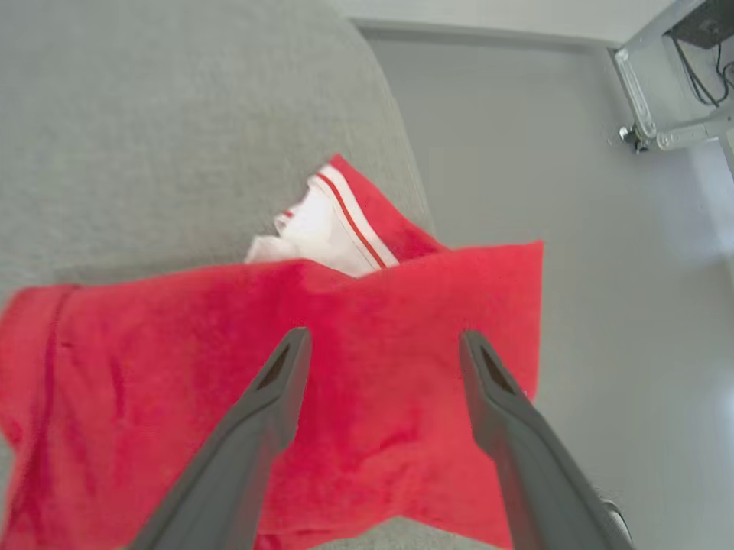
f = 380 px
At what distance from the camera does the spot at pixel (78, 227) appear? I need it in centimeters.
Relative to the camera, the spot at pixel (78, 227) sits at a depth of 19.4 centimetres.

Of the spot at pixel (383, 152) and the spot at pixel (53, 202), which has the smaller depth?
Between the spot at pixel (383, 152) and the spot at pixel (53, 202), the one more in the foreground is the spot at pixel (53, 202).

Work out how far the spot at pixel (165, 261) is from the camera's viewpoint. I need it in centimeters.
The photo places the spot at pixel (165, 261) at a depth of 20.1 centimetres.

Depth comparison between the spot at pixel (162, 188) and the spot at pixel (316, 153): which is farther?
Comparing how far the spot at pixel (162, 188) and the spot at pixel (316, 153) are from the camera, the farther is the spot at pixel (316, 153).

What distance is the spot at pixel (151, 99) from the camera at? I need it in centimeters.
The distance from the camera to the spot at pixel (151, 99) is 23.0 centimetres.

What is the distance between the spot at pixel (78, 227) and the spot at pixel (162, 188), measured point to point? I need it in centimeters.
Measured in 3D, the distance from the spot at pixel (78, 227) to the spot at pixel (162, 188) is 4.5 centimetres.

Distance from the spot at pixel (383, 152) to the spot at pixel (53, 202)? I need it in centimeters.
The spot at pixel (53, 202) and the spot at pixel (383, 152) sit about 19.5 centimetres from each other.

